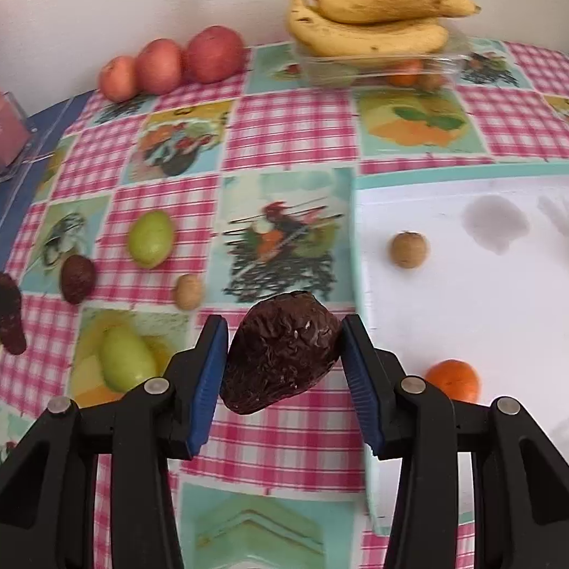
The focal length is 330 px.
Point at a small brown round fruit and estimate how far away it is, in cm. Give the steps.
Pixel: (409, 249)
Opposite edges: (409, 231), (409, 268)
Size in pixels = 268 - 231 = 37 px
True size ~ 2.4 cm
Depth = focal length * true size / size in pixels = 330 * 2.4 / 37 = 21.4 cm
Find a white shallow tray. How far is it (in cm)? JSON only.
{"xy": [504, 295], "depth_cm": 18.8}
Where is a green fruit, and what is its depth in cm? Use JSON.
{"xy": [151, 234], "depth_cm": 24.1}
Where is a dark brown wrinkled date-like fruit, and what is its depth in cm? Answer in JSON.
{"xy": [286, 344], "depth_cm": 10.1}
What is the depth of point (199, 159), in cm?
30.7
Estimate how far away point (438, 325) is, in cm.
19.1
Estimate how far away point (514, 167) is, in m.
0.21
